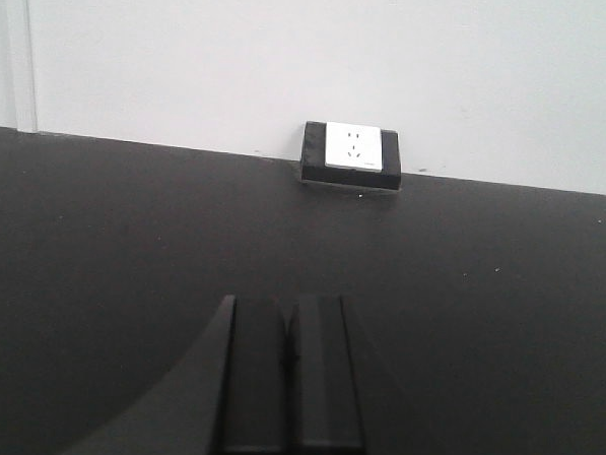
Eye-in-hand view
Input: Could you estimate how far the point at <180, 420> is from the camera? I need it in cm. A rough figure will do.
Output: 7
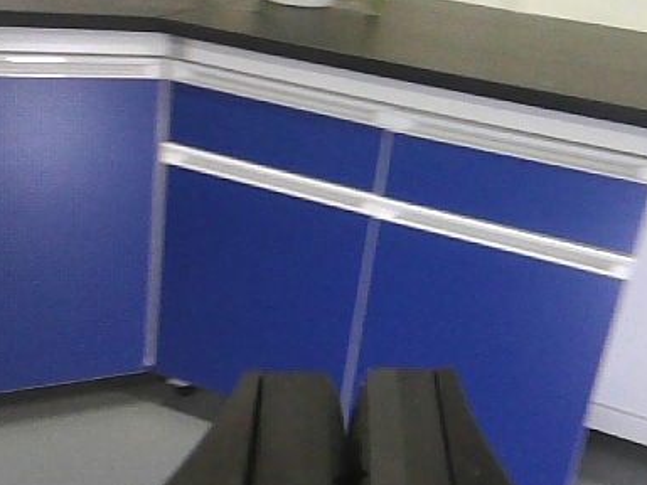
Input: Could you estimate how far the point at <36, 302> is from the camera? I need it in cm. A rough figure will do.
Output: 148
